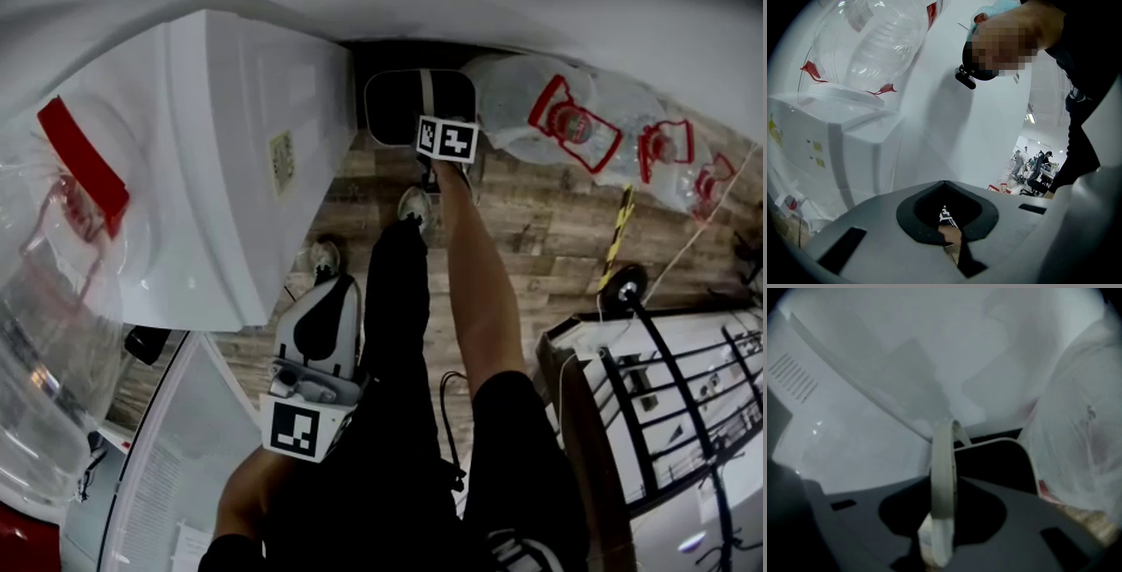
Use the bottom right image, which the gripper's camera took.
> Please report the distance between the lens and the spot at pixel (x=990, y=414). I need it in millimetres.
239 mm.
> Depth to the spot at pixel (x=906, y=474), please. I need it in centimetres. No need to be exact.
24 cm.
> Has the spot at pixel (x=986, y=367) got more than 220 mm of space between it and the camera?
No.
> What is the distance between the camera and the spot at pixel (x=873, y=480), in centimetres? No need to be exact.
15 cm.
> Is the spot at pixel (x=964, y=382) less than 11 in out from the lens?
Yes.
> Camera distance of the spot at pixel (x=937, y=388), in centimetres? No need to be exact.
18 cm.
